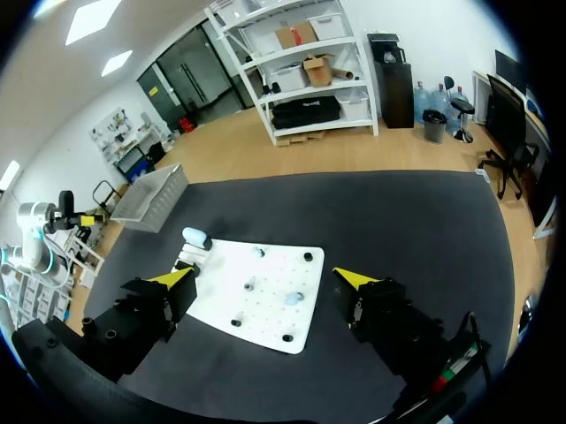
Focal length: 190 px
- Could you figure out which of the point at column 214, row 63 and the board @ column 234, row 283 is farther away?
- the point at column 214, row 63
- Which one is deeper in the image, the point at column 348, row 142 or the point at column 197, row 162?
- the point at column 197, row 162
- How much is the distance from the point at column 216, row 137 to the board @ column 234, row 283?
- 3.23 meters
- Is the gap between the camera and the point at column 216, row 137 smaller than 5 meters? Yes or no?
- yes
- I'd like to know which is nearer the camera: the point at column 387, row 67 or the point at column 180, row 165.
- the point at column 180, row 165
